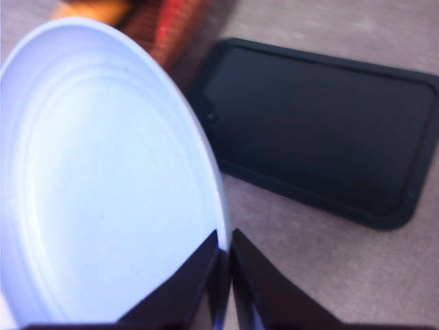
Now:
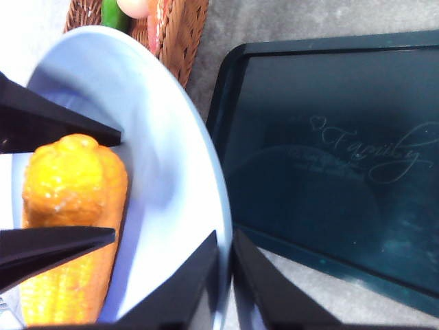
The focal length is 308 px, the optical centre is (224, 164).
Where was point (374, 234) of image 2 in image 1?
[292, 164]
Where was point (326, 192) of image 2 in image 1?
[268, 138]
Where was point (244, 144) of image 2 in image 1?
[217, 102]
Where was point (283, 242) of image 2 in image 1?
[234, 165]
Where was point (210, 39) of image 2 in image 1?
[203, 29]
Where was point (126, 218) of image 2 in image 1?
hidden
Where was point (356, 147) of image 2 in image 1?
[291, 115]
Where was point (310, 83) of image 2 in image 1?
[270, 73]
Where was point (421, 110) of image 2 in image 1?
[329, 100]
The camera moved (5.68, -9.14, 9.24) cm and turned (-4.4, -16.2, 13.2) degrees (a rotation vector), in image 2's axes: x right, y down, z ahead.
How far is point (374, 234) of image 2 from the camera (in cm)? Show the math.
Match in image 1: (292, 164)
Lens distortion: small
Without the rotation = (292, 164) rotated by (4.4, 16.2, -13.2) degrees = (387, 111)
Disparity in y = 111 − 234 = -123 px
Pixels from centre = 111 − 164 = -53 px
Depth = (focal length × move down − pixels from centre × move ahead) ÷ disparity = (308 × (-9.14) − (-53) × 9.24) ÷ (-123) = (-2815.12 − (-489.72)) ÷ (-123) = -2325.4 ÷ (-123) = 18.9 cm
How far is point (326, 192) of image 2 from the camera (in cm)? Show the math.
Match in image 1: (268, 138)
Lens distortion: small
Without the rotation = (268, 138) rotated by (4.4, 16.2, -13.2) degrees = (353, 90)
Disparity in y = 90 − 192 = -102 px
Pixels from centre = 90 − 164 = -74 px
Depth = (focal length × move down − pixels from centre × move ahead) ÷ disparity = (308 × (-9.14) − (-74) × 9.24) ÷ (-102) = (-2815.12 − (-683.76)) ÷ (-102) = -2131.36 ÷ (-102) = 20.9 cm
